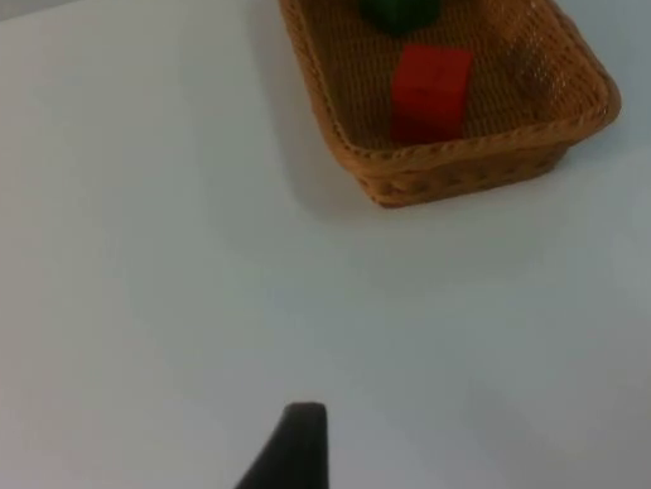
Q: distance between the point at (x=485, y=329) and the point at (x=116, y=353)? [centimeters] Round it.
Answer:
~22 centimetres
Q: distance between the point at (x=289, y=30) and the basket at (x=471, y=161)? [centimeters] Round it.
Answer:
~17 centimetres
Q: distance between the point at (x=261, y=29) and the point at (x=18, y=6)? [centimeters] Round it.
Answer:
~21 centimetres
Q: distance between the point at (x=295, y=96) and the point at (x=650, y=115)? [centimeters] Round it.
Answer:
~27 centimetres
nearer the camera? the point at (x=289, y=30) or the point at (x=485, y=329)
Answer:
the point at (x=485, y=329)
